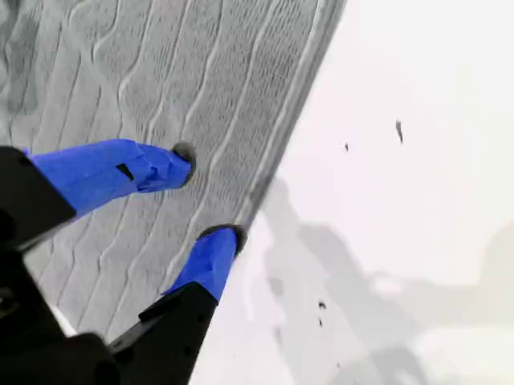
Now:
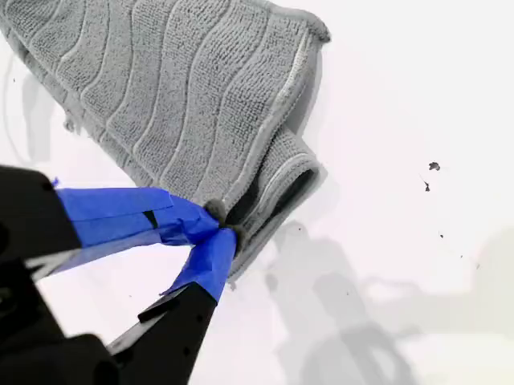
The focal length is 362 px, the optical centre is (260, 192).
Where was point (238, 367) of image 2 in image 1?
out of view
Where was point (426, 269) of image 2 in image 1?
out of view
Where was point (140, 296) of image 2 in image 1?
out of view
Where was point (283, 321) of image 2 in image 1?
out of view
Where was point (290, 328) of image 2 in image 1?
out of view
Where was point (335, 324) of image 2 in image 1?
out of view
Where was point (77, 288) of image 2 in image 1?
out of view
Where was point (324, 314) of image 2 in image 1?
out of view
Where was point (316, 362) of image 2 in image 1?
out of view
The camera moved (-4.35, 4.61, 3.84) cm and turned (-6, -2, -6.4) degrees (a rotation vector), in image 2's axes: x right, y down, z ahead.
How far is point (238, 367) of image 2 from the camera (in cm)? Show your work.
Match in image 1: out of view, so can't triangulate
Depth ≈ 19.4 cm
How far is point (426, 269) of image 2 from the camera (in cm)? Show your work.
Match in image 1: out of view, so can't triangulate
Depth ≈ 13.6 cm
